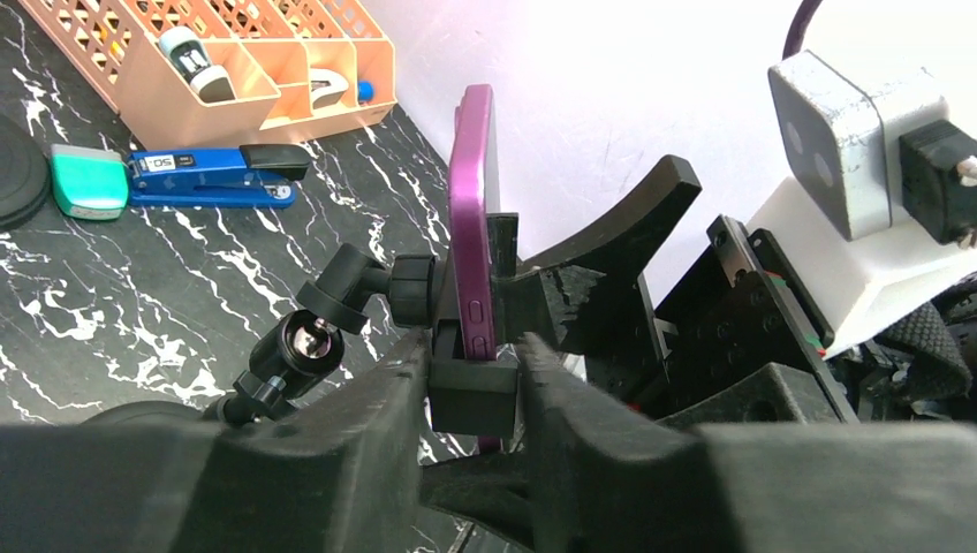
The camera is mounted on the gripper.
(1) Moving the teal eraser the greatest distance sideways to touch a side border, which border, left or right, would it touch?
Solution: right
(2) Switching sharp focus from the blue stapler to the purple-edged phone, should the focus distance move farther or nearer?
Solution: nearer
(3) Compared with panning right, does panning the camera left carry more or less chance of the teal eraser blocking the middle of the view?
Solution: more
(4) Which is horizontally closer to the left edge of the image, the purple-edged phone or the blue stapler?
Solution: the blue stapler
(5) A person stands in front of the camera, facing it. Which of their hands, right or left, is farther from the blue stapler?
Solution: left
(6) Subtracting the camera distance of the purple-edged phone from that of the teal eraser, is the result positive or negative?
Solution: positive
